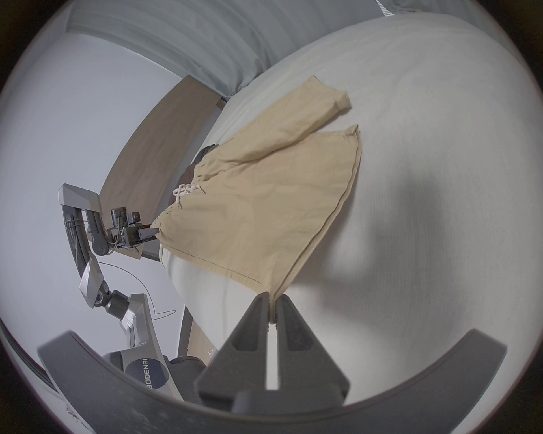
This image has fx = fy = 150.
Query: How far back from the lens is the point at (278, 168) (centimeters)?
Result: ~23.5 centimeters
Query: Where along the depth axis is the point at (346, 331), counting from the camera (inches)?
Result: ~4.1 inches
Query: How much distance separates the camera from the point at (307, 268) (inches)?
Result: ~6.1 inches
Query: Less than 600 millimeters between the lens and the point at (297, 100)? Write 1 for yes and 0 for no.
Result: 1
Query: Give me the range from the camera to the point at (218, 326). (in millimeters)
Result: ~213 millimeters
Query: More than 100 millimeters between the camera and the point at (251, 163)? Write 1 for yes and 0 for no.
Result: 1
